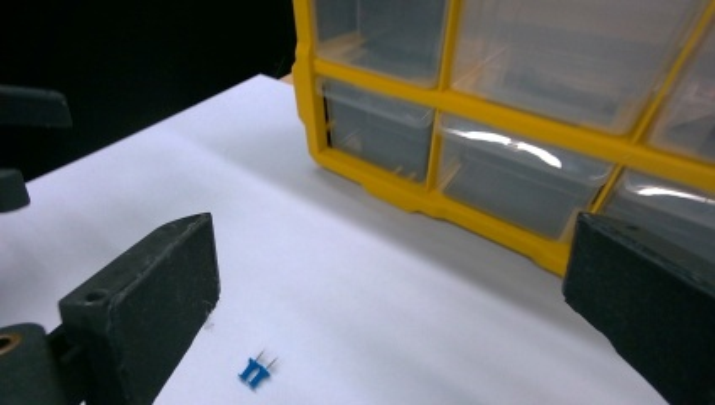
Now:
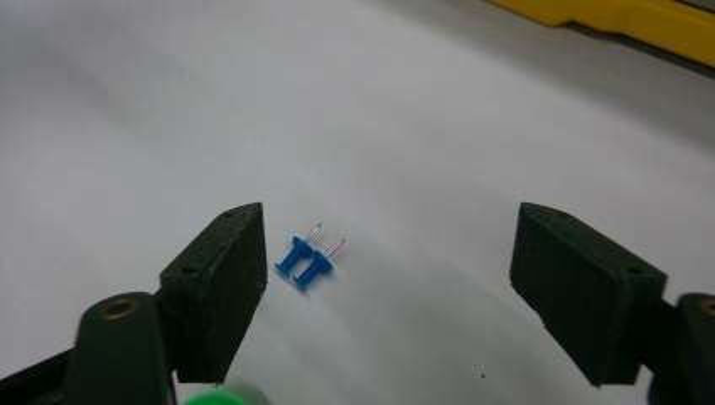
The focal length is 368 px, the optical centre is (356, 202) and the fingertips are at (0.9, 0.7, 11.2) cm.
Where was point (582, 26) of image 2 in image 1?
[424, 213]
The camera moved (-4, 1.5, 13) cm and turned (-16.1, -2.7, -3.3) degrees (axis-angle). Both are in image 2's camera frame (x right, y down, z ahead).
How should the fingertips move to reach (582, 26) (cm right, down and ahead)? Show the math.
Match in image 1: (424, 213)
Lens distortion: small
Corrected for the turn = (424, 213) rotated by (16.1, 2.7, 3.3) degrees = (447, 112)
Shift in x = 447 - 582 = -135 px
Pixels from centre = 447 - 356 = 91 px
Depth = (focal length * move right - pixels from centre * move ahead) / shift = (368 * (-4) - 91 * 13) / (-135) = (-1472 - 1183) / (-135) = -2655 / (-135) = 19.7 cm
Right of the camera ~ 12.3 cm
Down from the camera ~ -9.5 cm
From the fingertips = (right, down, depth) - fingertips = (12.3, -9.5, 19.7) - (0.9, 0.7, 11.2) = (11.4, -10.2, 8.5) cm
Is that point where the fingertips would close? no
